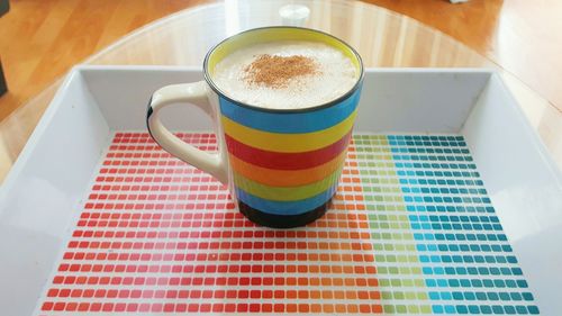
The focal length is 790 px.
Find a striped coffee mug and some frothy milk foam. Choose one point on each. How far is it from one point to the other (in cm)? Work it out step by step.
Striped coffee mug: at (266, 137), depth ≈ 43.1 cm
Frothy milk foam: at (295, 86), depth ≈ 45.8 cm
Difference across the image ≈ 3.5 cm
Depth difference = 45.8 - 43.1 = 2.7 cm
Straight-line distance = √(difference across the image² + depth difference²) = √(3.5² + 2.7²) = 4.4 cm
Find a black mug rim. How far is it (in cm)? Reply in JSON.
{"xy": [283, 110], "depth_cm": 41.7}
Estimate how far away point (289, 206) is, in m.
0.474
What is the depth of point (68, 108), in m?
0.521
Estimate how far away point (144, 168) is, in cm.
54.6
